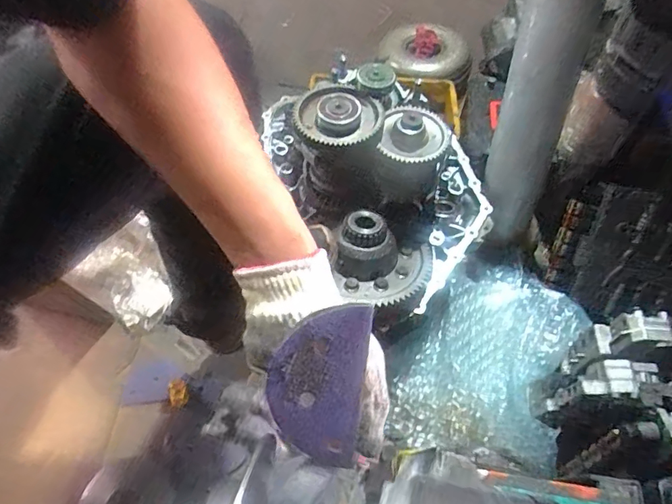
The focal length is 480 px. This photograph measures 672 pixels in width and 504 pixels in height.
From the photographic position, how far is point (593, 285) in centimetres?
87.0

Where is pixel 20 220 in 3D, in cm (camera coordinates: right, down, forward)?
(-24.9, -2.5, 38.9)

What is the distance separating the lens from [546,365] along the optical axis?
77.0 cm

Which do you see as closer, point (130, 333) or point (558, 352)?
point (558, 352)

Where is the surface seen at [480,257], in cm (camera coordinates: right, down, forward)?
(29.6, 1.0, 96.6)

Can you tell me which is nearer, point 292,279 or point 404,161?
point 292,279

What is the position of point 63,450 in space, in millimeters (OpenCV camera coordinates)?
(-423, 309, 770)

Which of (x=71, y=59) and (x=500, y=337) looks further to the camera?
(x=500, y=337)

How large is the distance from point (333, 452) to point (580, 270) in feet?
2.327

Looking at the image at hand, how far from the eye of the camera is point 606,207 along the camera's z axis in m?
0.809

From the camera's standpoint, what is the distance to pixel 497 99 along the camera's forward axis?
111.7cm

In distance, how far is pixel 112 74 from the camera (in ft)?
0.990

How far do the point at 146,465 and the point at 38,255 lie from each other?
491mm

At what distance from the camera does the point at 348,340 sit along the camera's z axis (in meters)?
0.297

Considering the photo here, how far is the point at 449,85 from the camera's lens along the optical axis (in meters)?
1.205

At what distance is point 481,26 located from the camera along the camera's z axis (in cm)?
115.1

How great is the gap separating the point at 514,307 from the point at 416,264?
0.765 ft

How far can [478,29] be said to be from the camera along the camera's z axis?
1176 mm

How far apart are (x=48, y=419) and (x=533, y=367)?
788 millimetres

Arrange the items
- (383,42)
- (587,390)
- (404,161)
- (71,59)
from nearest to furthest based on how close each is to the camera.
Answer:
1. (71,59)
2. (587,390)
3. (404,161)
4. (383,42)

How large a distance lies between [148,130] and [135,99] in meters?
0.021

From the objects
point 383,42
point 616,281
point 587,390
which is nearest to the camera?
point 587,390

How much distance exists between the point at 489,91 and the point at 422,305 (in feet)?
2.125
